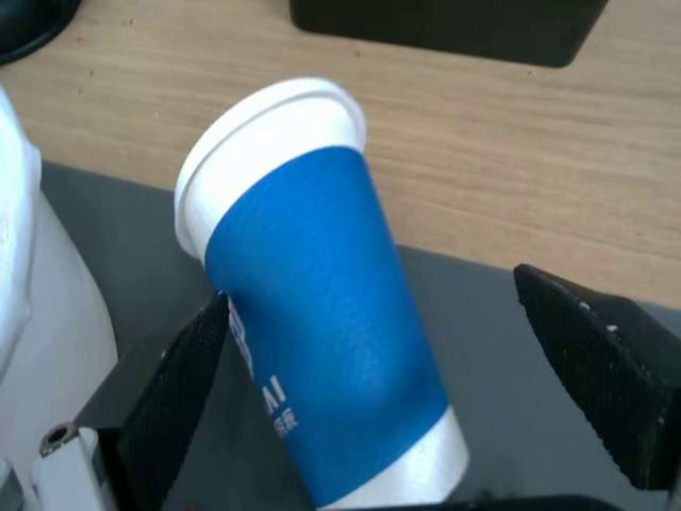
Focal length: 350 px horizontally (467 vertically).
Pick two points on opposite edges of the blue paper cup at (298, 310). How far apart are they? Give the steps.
Actual size ≈ 6.6 cm
Edges: (232, 331), (404, 278)
Size in the image = √((404 - 232)² + (331 - 278)²) = 180 px
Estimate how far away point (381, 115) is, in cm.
25.0
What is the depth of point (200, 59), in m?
0.273
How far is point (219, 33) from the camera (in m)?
0.284
